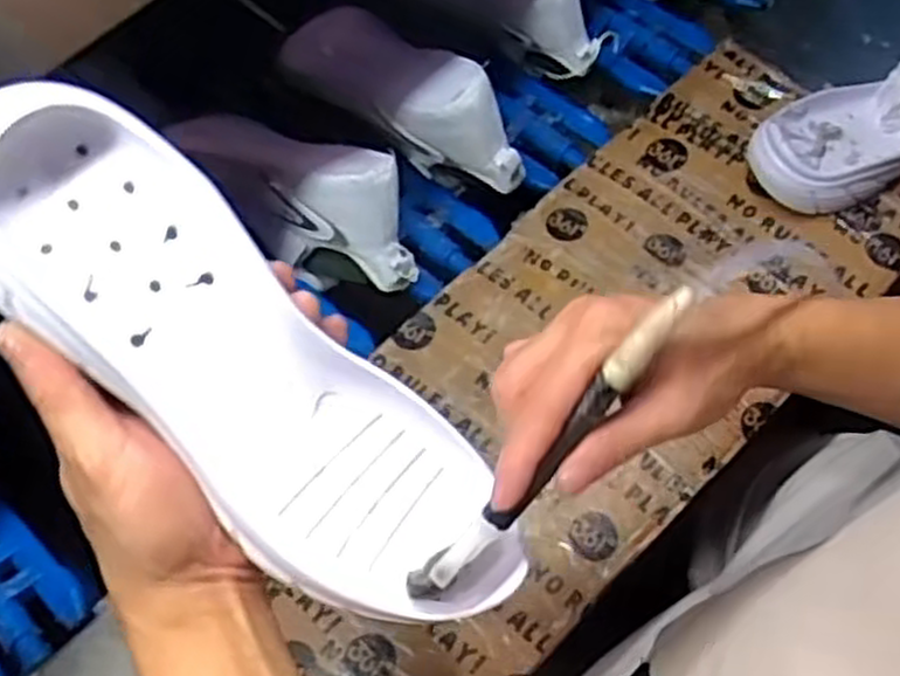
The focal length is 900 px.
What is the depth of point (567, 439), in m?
0.38
